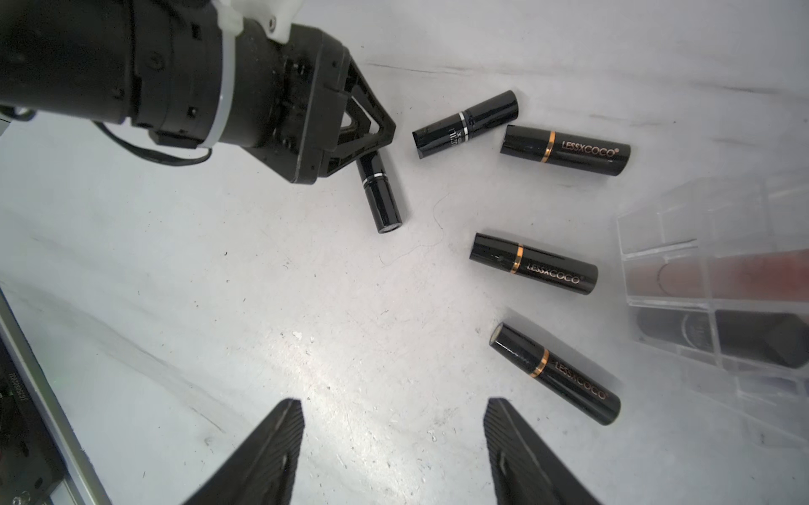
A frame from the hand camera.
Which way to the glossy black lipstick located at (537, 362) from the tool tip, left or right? The answer is right.
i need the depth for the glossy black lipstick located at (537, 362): About 18.0 centimeters.
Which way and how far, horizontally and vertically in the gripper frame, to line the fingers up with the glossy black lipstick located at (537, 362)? It's 9.2 centimeters to the right and 5.1 centimeters down in the gripper's frame.
